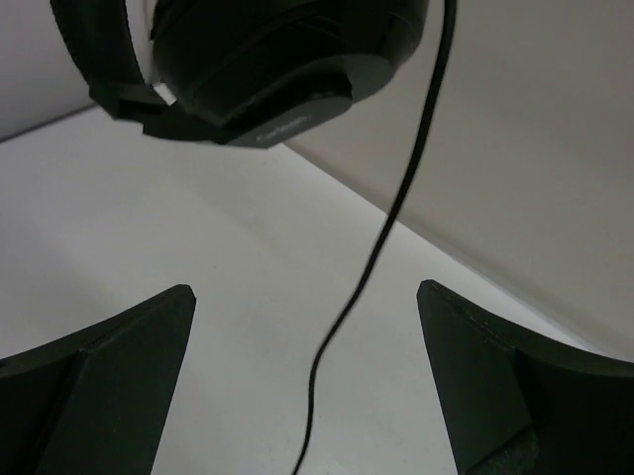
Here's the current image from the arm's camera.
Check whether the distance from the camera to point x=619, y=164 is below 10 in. no
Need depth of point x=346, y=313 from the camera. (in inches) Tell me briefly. The distance between the lens and point x=346, y=313 is 20.5 in.
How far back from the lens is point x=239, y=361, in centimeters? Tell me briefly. Measured from the camera, point x=239, y=361 is 45.7 cm away.
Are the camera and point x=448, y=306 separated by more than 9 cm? yes
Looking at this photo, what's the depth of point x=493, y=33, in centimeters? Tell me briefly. From the lens, point x=493, y=33 is about 43.6 cm away.
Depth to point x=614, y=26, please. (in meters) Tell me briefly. The range from the camera to point x=614, y=26 is 0.374 m.
